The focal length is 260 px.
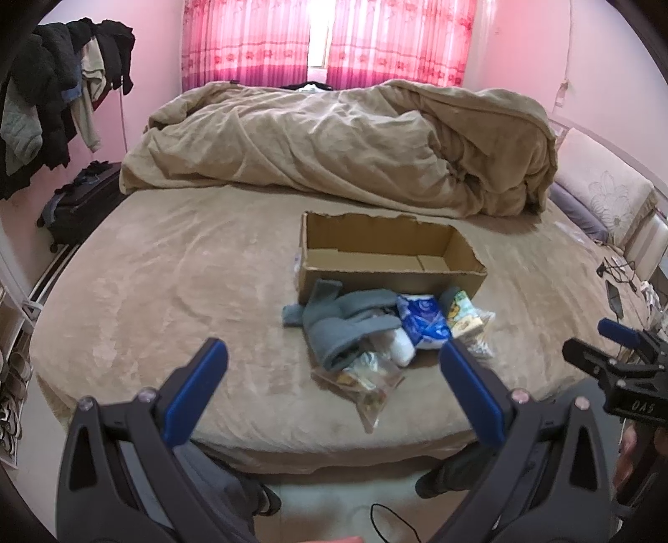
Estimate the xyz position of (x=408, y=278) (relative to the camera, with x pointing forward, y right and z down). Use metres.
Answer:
(0.294, 0.090, 0.010)

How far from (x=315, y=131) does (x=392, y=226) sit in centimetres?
29.0

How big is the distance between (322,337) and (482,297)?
0.297 metres

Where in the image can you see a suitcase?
[78, 204]

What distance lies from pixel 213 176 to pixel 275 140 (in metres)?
0.181

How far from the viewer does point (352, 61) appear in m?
1.982

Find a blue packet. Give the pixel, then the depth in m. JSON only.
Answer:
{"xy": [422, 319], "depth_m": 0.276}

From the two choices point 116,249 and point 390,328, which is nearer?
point 390,328

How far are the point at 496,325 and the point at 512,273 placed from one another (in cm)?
17.0

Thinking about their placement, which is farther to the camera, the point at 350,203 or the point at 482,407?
the point at 350,203

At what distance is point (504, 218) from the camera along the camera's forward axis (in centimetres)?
64.4

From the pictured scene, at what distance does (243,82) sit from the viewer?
79.88 inches

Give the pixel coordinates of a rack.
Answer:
[28, 308]

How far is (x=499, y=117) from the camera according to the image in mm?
386

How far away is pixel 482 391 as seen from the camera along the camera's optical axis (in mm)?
73

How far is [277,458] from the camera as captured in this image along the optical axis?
0.245 m

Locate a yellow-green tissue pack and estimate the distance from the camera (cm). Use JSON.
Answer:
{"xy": [462, 319], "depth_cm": 27.9}

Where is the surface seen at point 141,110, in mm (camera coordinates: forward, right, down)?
(1414, -1644, -1381)

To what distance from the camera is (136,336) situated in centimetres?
25.3

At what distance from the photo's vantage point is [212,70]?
6.099ft

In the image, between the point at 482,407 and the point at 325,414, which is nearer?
the point at 482,407

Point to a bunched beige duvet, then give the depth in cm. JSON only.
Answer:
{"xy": [342, 142], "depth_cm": 50.2}
